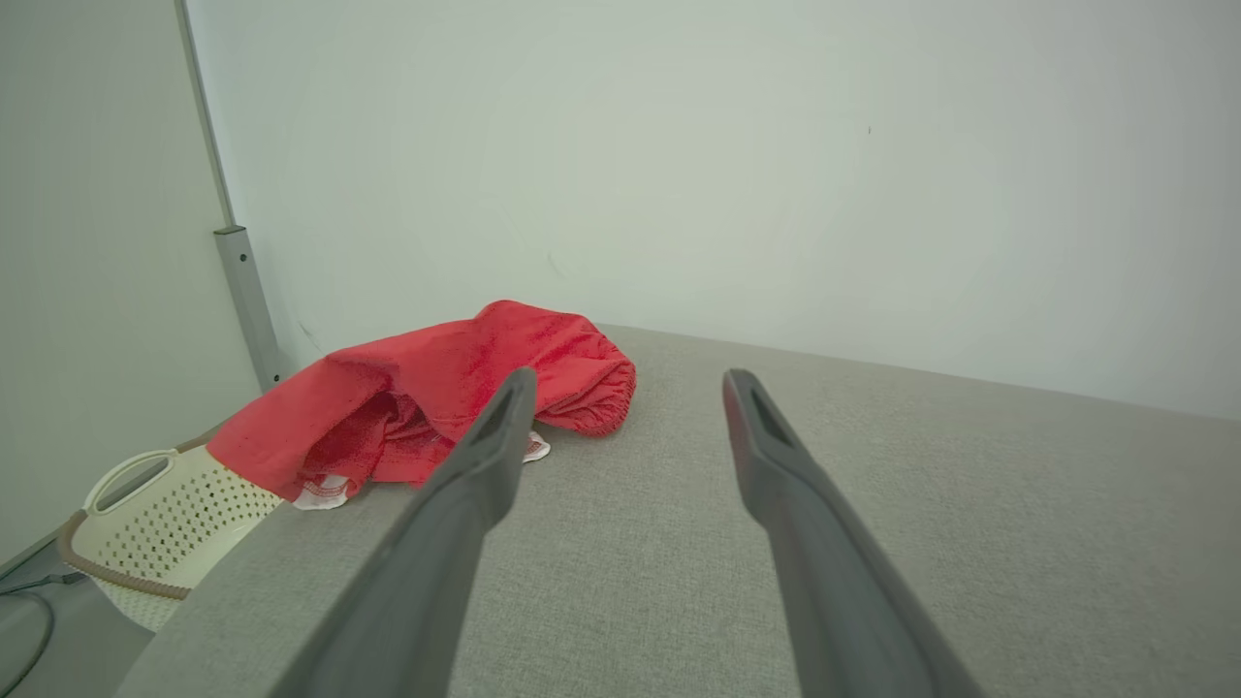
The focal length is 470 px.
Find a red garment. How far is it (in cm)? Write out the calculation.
Position in the image: (368, 418)
Opposite edges: (216, 457), (619, 350)
Size in the image = √((619 - 216)² + (457 - 350)²) = 417 px
Real size ≈ 25.5 cm
Distance = focal length · real size / size in the image = 470 · 25.5 / 417 = 28.7 cm
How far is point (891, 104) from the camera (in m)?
0.53
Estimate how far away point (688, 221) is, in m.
0.62
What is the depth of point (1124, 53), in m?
0.47
